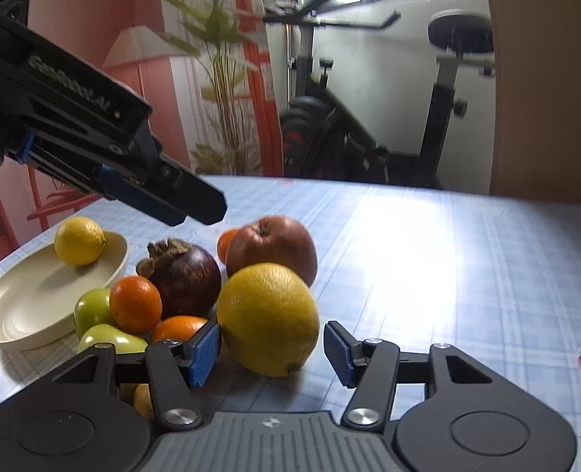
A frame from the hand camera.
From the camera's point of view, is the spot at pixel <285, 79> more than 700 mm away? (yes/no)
Yes
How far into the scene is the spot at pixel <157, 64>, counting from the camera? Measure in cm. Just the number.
82.1
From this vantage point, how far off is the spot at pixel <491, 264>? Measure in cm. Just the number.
23.9
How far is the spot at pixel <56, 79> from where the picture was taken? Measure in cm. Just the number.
6.6
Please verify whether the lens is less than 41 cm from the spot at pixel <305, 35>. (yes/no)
No
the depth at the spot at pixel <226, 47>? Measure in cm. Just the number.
94.5
